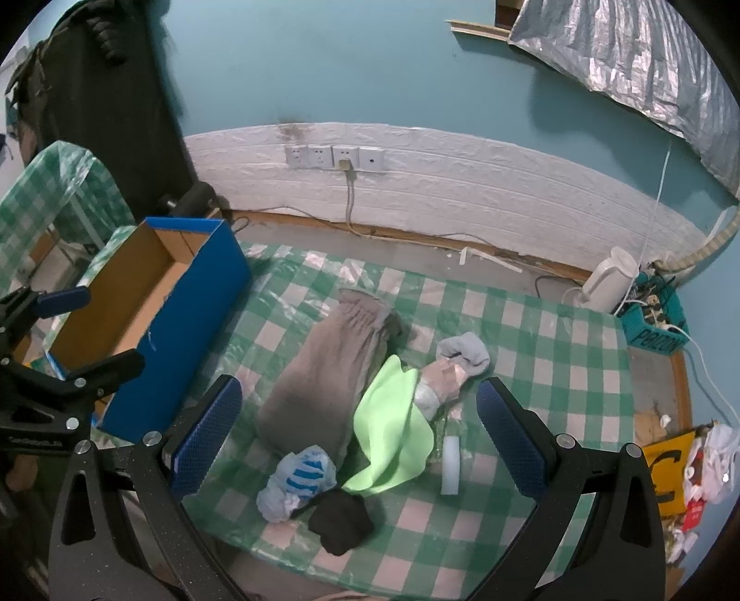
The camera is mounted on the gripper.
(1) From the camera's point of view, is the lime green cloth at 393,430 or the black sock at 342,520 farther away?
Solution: the lime green cloth
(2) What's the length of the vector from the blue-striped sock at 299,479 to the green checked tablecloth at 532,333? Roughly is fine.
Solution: approximately 335 millimetres
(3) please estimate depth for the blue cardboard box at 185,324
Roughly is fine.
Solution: approximately 298 millimetres
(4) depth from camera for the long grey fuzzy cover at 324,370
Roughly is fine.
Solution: approximately 291 millimetres
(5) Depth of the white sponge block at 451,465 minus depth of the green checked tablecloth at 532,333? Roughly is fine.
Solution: approximately -84 millimetres
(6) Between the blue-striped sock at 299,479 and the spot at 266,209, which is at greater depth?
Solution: the spot at 266,209
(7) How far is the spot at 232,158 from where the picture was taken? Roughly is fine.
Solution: approximately 911 millimetres
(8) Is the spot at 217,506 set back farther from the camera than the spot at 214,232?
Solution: no
